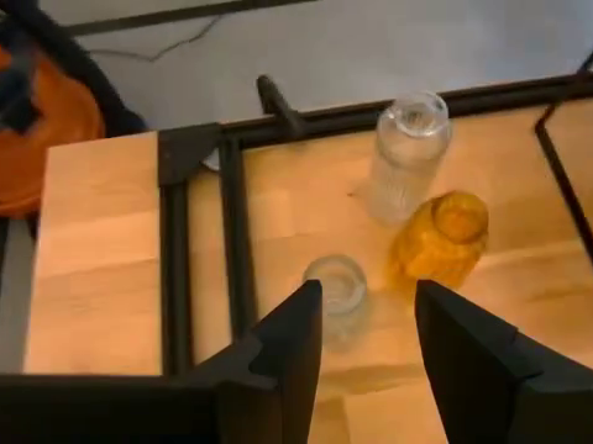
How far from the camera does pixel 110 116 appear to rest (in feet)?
4.00

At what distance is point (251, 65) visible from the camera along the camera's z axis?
1.51 metres

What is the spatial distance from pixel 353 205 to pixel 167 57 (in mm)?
1434

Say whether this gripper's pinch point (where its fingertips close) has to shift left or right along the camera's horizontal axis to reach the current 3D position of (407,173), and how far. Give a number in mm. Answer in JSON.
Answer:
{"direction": "right", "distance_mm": 56}

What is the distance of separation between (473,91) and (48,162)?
0.43m

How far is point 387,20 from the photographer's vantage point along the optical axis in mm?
1546

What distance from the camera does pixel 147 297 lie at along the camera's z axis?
0.35 meters

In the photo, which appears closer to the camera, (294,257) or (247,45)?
(294,257)

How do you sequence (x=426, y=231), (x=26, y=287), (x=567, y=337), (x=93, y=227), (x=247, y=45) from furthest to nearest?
(x=247, y=45) → (x=26, y=287) → (x=93, y=227) → (x=567, y=337) → (x=426, y=231)

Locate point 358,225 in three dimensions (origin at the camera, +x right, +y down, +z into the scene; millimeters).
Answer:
(58, 3, 363)

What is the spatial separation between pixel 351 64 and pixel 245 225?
128.4 cm

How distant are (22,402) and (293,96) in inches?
57.95

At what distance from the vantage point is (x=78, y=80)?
1144 mm

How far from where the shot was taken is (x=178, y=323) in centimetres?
32.5

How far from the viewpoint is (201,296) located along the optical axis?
0.35 metres

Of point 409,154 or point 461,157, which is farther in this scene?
point 461,157

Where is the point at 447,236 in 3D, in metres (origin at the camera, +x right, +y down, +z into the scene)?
(0.094, 0.009, 0.240)

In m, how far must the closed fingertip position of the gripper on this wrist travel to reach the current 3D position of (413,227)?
0.17

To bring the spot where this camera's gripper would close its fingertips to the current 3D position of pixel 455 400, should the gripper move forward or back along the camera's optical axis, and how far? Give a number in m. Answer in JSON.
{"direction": "back", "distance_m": 0.031}

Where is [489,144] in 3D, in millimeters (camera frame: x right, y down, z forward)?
(191, -76, 379)

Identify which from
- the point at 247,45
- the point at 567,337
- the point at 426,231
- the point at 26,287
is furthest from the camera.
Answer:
the point at 247,45

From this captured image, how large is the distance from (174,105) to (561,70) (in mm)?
1417

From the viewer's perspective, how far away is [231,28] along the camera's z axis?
158.5 cm

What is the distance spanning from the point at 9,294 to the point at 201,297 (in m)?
1.21

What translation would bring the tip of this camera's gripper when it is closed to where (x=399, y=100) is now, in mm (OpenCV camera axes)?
(49, -100, 151)

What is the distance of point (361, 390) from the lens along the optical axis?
31.2 cm

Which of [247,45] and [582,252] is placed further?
[247,45]
